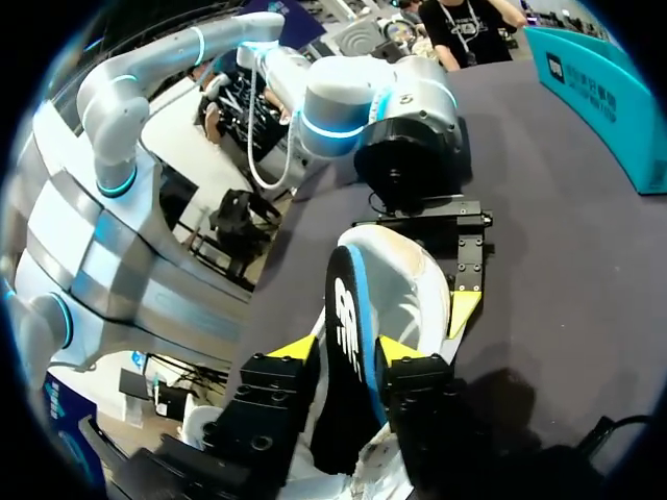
Input: Looking at this photo, what's the depth of the spot at (381, 229)? In centimeters, please.
Output: 12.2 cm
Input: How far away does the spot at (428, 256) sit from the point where this was shot? In centimeters, please.
Output: 13.2 cm
Input: Find the depth of the spot at (229, 381). In centimeters, please.
Output: 31.2 cm
